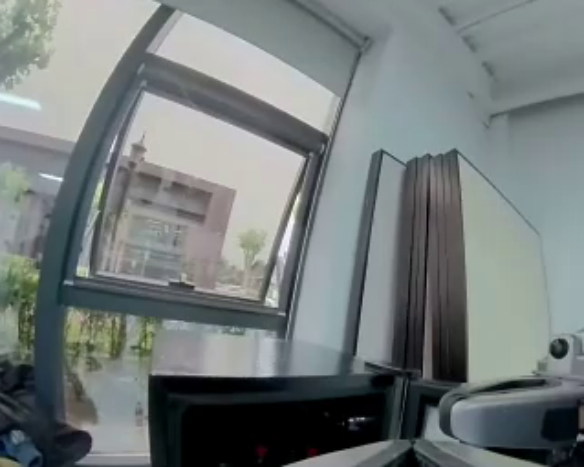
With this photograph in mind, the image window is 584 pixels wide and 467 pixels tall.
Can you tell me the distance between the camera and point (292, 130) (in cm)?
131.3

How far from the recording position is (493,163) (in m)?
1.51

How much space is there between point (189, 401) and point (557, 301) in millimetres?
1540

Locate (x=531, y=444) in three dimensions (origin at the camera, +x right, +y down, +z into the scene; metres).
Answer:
(0.104, 0.096, 0.068)

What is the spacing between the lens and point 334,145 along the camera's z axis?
4.302ft

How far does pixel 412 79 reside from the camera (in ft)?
4.28

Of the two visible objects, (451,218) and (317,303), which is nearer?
(451,218)

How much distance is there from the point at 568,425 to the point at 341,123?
4.638 ft

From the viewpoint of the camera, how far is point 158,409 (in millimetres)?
263

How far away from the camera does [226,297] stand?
3.874ft

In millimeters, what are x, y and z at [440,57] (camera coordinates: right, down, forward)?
(762, -1112, 1440)

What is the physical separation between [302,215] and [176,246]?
0.53 m

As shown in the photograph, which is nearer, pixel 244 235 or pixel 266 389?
pixel 266 389

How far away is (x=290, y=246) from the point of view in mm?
1255

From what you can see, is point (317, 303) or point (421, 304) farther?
point (317, 303)

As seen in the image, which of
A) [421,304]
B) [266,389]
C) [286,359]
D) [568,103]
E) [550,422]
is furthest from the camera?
[568,103]

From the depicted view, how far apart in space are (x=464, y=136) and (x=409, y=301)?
3.875 ft

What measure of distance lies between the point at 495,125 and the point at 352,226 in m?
1.46

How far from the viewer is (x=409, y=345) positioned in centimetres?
77.4

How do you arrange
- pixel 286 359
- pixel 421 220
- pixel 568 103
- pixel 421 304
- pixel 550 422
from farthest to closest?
pixel 568 103
pixel 421 220
pixel 421 304
pixel 286 359
pixel 550 422

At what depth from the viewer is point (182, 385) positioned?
0.899ft

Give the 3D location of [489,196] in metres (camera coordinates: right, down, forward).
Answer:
(0.733, -0.186, 0.898)

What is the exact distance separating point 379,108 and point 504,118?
1.12 meters
